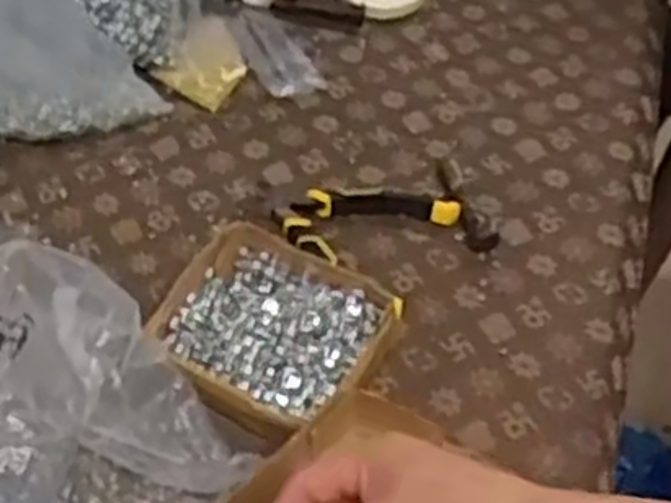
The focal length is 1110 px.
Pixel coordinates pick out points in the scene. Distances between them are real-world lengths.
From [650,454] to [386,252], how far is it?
0.799 metres

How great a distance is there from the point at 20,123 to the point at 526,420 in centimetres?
44.4

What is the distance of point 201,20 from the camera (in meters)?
0.948

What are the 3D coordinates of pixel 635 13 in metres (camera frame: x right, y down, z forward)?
(0.261, -0.207, 1.018)

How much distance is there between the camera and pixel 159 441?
2.275ft

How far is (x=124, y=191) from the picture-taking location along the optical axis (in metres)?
0.848

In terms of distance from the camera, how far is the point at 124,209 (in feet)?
2.746

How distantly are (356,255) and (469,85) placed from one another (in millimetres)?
215

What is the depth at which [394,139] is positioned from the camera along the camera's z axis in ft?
2.936

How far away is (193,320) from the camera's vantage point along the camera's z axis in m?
0.746

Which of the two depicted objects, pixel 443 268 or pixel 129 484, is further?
pixel 443 268

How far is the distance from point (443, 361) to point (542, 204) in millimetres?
166

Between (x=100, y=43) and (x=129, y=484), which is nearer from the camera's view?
(x=129, y=484)

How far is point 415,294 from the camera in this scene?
31.42 inches

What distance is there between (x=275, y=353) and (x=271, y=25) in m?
0.361

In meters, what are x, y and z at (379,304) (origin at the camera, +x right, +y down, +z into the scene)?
(0.030, 0.036, 0.760)

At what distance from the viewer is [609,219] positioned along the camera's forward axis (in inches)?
33.71

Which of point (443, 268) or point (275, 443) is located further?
point (443, 268)

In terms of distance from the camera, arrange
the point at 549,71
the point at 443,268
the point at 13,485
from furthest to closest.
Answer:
the point at 549,71 → the point at 443,268 → the point at 13,485

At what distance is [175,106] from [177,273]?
0.170m

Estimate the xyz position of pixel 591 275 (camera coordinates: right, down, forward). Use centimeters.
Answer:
(18.4, 1.8, 82.3)

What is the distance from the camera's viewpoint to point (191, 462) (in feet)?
2.249

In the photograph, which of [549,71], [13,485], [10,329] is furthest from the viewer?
[549,71]
